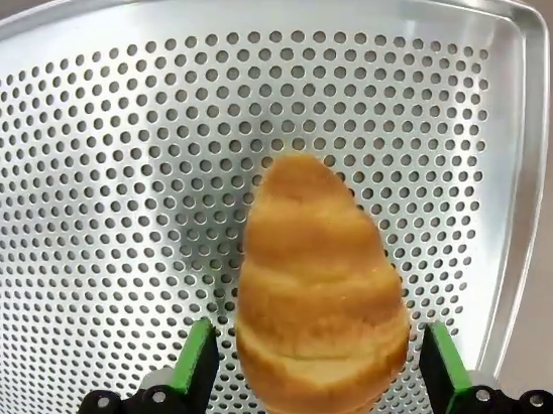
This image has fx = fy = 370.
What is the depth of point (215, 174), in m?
0.139
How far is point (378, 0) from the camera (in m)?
0.124
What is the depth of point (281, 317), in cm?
11.6
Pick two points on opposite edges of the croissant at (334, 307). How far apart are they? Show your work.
Actual size ≈ 6.3 cm
Opposite edges: (239, 298), (407, 315)
Apparent size = √((407 - 239)² + (315 - 298)²) = 169 px
